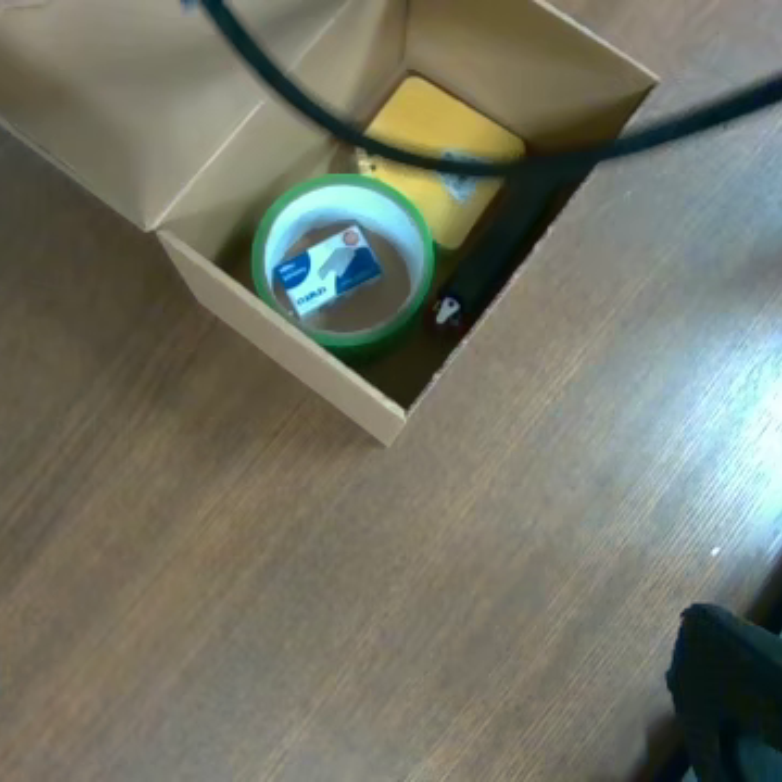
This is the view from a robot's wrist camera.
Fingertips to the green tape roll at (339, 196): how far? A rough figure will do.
roughly 12 in
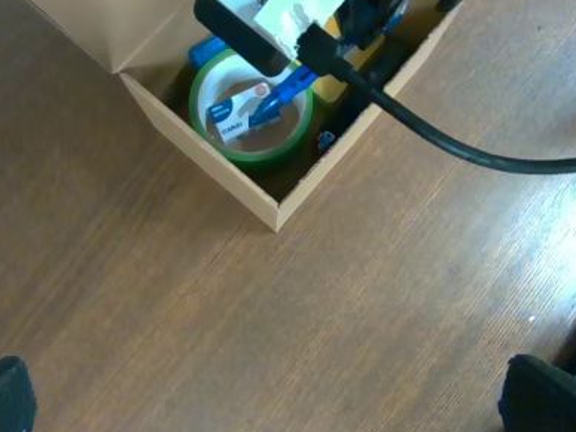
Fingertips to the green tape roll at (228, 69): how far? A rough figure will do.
roughly 12 in
